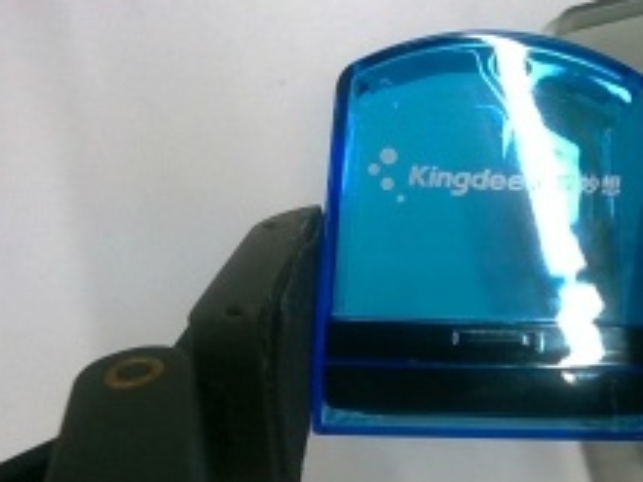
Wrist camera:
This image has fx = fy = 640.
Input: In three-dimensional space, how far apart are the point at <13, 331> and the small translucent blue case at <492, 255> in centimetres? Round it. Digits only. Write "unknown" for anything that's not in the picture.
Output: 15
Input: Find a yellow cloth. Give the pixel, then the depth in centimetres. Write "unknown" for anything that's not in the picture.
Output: unknown
